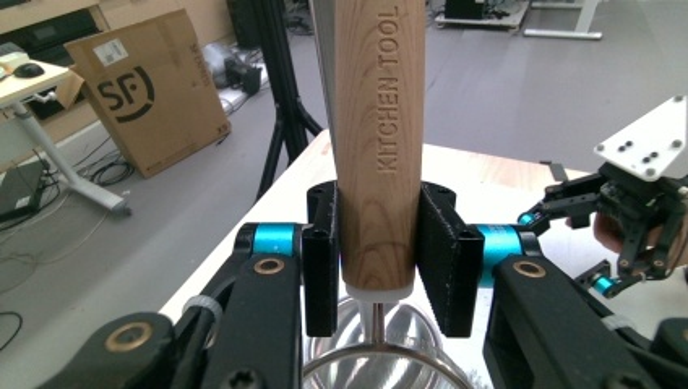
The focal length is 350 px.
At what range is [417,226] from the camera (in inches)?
4.04

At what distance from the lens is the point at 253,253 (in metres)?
0.08

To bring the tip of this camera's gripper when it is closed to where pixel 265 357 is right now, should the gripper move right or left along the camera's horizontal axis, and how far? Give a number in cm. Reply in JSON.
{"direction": "left", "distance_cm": 2.2}

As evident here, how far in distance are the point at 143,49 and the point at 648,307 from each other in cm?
174.7

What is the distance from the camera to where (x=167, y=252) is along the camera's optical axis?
4.340ft

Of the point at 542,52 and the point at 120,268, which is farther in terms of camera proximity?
the point at 542,52

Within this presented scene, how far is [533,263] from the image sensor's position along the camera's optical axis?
0.07 meters

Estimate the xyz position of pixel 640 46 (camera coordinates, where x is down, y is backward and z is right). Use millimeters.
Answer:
(-1029, -2432, 2077)

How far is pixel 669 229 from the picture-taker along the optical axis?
291 mm

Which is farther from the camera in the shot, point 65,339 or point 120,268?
point 120,268

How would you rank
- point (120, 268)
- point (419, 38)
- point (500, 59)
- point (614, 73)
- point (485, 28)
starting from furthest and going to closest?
point (485, 28), point (500, 59), point (614, 73), point (120, 268), point (419, 38)

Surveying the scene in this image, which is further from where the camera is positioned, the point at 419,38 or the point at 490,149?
the point at 490,149

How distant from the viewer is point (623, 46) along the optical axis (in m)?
2.47

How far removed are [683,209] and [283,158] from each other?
1502 millimetres

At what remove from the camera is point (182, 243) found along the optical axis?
135.0 centimetres

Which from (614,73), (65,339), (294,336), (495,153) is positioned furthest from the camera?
(614,73)

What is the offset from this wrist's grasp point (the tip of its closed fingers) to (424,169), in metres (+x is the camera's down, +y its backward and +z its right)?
(-0.049, -0.504, 0.133)

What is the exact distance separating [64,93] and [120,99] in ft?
0.62

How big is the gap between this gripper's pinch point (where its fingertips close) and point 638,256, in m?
0.32

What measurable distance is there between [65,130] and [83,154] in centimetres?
29.3

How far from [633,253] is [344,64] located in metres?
0.34

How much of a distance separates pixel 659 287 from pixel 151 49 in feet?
5.75

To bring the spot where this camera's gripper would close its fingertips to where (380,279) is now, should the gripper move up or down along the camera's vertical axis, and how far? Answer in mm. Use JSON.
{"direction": "down", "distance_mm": 18}

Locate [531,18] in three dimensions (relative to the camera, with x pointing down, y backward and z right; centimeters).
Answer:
(-151.6, -301.6, 163.7)

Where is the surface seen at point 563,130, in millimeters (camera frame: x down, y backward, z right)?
(-318, -1759, 1117)

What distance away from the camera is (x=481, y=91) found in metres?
2.13

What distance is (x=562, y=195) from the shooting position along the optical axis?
0.37 m
